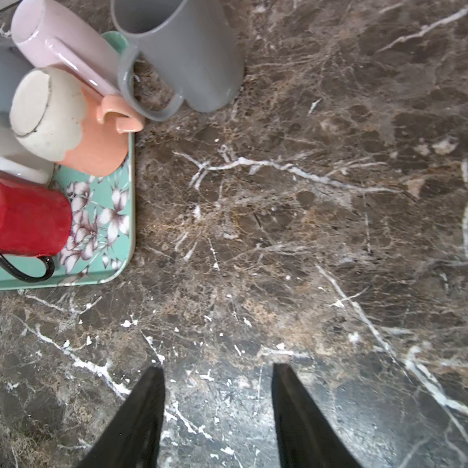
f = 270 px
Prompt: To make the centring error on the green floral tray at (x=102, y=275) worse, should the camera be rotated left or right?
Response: right

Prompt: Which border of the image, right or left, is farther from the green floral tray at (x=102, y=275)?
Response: right

